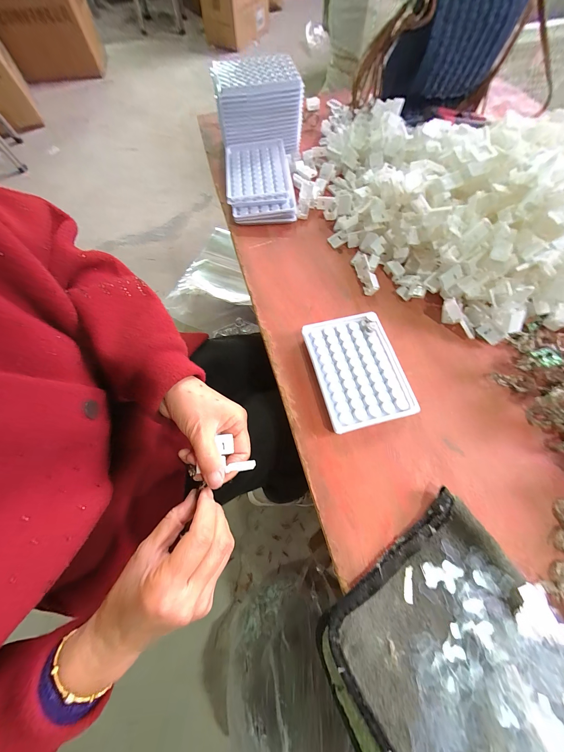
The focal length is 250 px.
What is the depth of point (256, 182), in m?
0.383
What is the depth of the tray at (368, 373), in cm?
29.1
